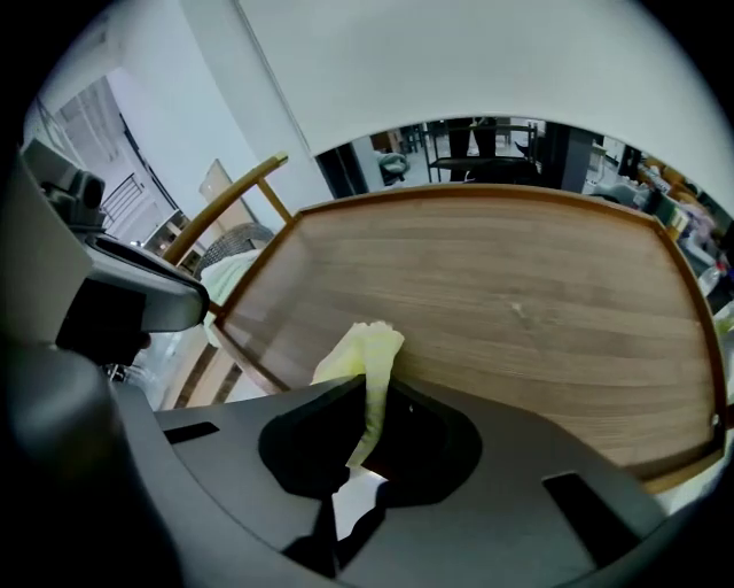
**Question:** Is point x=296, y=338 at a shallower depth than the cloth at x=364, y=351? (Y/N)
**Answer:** N

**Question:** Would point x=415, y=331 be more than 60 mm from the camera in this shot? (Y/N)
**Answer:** Y

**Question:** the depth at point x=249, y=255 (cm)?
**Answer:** 69.6 cm

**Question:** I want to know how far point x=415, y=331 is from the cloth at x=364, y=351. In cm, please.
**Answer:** 4.2 cm

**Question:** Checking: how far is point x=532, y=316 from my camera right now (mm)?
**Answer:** 98 mm

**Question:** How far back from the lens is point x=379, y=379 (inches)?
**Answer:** 3.8 in

